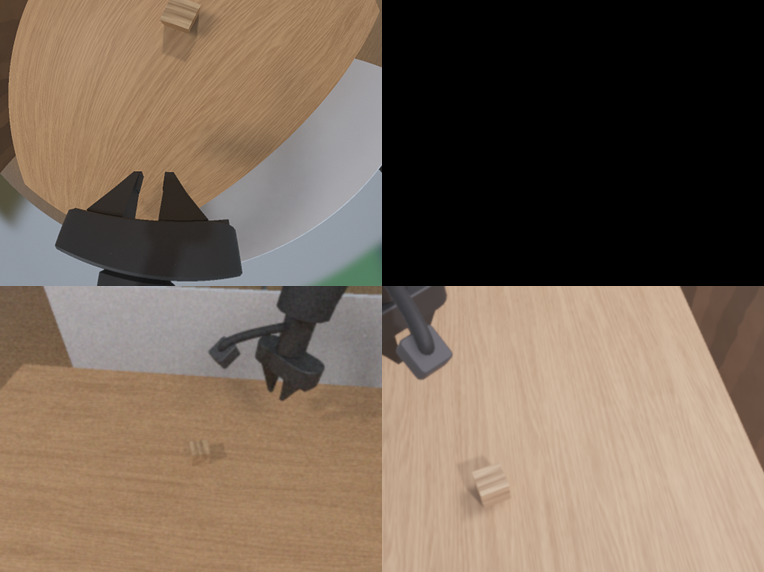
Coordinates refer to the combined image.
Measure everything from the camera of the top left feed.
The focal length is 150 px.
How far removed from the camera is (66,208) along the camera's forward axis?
413 millimetres

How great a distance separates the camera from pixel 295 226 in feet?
1.019

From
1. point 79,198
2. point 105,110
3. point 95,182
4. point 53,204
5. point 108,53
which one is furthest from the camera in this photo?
point 53,204

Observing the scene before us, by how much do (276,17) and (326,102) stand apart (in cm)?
48.1

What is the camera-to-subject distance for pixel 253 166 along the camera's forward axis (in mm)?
282

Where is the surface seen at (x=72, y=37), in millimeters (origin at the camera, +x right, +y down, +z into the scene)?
(-184, -163, 137)

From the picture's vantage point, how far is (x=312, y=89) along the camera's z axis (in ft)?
0.620

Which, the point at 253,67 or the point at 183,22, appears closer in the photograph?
the point at 183,22

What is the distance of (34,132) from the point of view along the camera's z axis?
0.223m

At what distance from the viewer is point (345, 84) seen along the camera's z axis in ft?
1.066

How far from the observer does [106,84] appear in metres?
0.188

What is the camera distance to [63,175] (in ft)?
0.989

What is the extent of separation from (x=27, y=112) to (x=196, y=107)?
393 mm

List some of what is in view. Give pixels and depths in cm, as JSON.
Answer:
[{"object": "block", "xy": [180, 14], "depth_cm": 11.7}]

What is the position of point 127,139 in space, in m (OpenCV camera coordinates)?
(-0.110, -0.006, 0.242)

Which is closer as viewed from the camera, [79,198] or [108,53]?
[108,53]

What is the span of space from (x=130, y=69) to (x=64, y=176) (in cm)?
35.7

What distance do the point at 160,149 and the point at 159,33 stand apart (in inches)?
7.29
